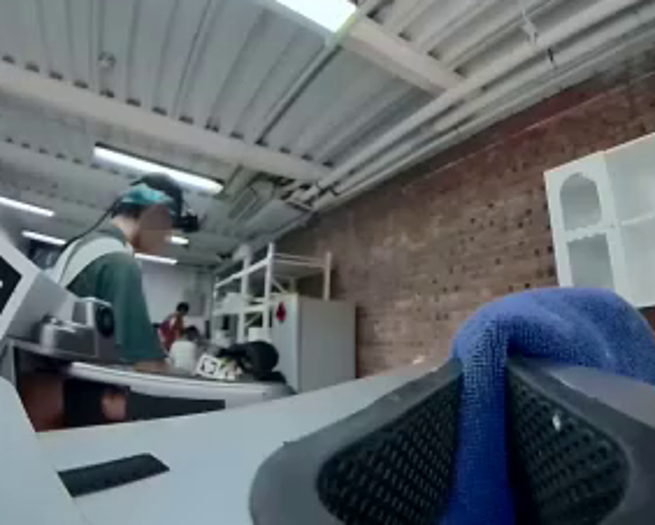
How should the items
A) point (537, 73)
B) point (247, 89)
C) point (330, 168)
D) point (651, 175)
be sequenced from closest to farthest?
point (651, 175) → point (537, 73) → point (247, 89) → point (330, 168)

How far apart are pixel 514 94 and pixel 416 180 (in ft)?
3.726

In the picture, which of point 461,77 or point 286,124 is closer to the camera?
point 461,77

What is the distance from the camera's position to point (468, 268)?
2.071 metres

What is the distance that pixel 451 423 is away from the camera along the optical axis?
0.098 m

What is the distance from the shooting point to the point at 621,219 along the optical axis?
975 mm

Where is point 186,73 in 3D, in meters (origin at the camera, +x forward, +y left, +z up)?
(2.538, 1.138, 1.320)

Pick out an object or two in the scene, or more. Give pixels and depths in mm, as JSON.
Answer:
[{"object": "blue cloth", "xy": [526, 340], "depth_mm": 94}]

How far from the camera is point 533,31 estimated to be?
1192 millimetres

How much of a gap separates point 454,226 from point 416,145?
0.646 m

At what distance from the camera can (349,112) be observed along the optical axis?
271.4cm

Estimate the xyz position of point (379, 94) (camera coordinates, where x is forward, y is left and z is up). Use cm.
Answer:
(239.4, -31.6, 121.5)

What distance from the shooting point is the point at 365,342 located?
304.7 cm

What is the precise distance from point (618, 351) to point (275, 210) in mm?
4375

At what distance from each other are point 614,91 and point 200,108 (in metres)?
3.101

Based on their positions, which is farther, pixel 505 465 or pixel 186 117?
pixel 186 117

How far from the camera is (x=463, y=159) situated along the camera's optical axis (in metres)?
2.195

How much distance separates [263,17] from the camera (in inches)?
74.49
